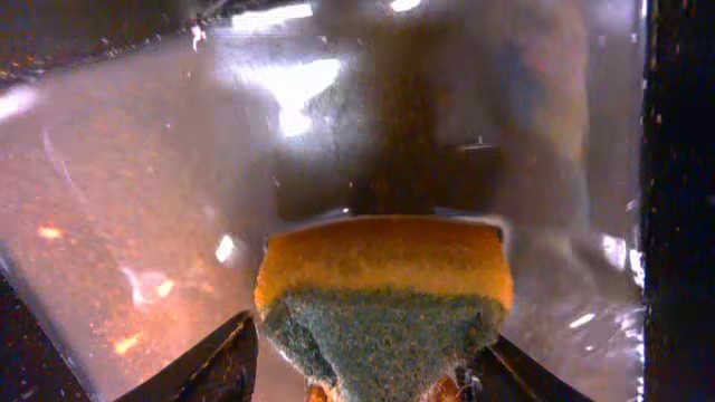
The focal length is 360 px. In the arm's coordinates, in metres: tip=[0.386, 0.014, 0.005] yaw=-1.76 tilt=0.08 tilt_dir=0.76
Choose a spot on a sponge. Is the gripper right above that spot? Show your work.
Sponge: pixel (383, 289)
Spot straight below the gripper: (353, 332)
Gap right in the image ≈ 0.007 m
Gap up in the image ≈ 0.027 m
Image right, in the arm's axes = (cos(yaw), sin(yaw)) = (cos(-1.76), sin(-1.76)) = (-0.188, -0.982)
Image up, in the arm's axes = (-sin(yaw), cos(yaw)) = (0.982, -0.188)
Move = gap right × image right + gap up × image up = 0.007 × (-0.188, -0.982) + 0.027 × (0.982, -0.188) = (0.025, -0.012) m
Goal = tip + move = (0.386, 0.014) + (0.025, -0.012) = (0.411, 0.002) m
Distance to move = √(0.025² + (-0.012)²) = 0.028 m
Lined up (within 0.02 m)? 0.028 ≥ 0.02, so no
